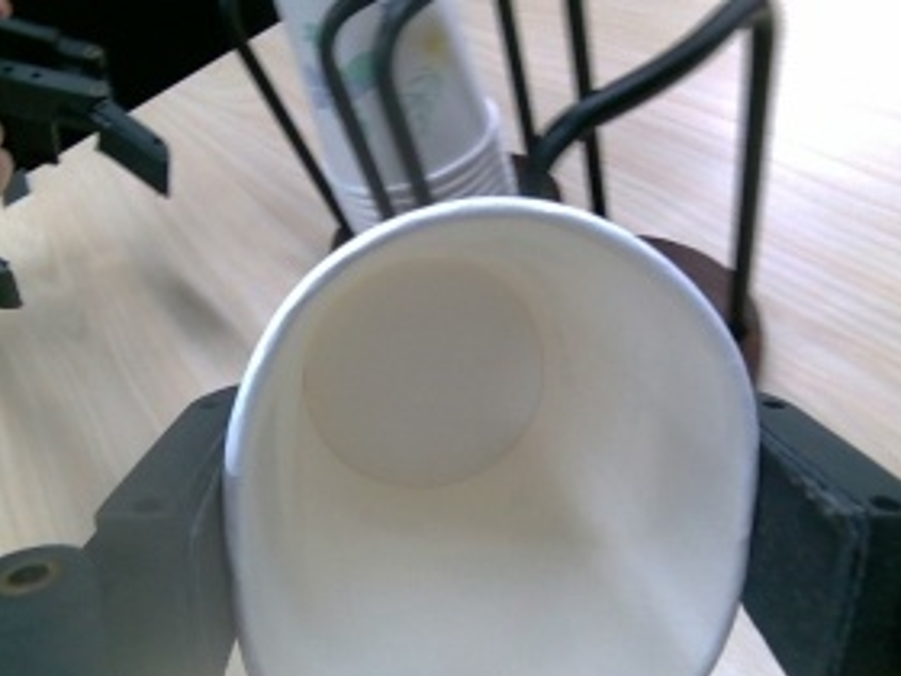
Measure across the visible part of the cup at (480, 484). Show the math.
Real span ≈ 6.0 cm
Endpoints: (226, 484), (754, 484)
Span in the image = 754 - 226 = 528 px
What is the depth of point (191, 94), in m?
0.521
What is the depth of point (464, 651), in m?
0.095
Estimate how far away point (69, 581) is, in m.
0.061
